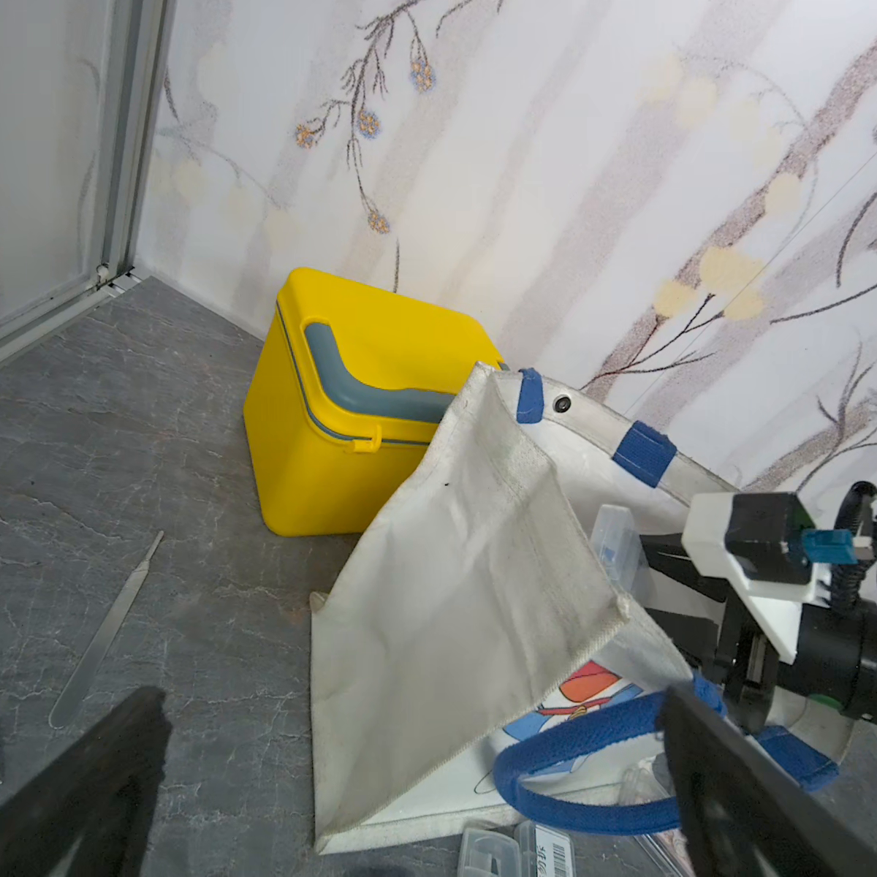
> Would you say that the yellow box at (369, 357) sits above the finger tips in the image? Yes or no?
yes
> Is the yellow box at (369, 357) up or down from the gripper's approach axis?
down
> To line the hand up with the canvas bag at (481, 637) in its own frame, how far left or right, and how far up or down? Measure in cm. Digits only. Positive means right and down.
[+3.2, +9.5]
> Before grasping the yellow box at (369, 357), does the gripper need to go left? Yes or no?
yes
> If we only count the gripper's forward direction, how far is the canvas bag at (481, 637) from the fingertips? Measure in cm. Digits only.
10.2
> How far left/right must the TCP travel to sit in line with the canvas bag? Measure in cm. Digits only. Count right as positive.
+3.2
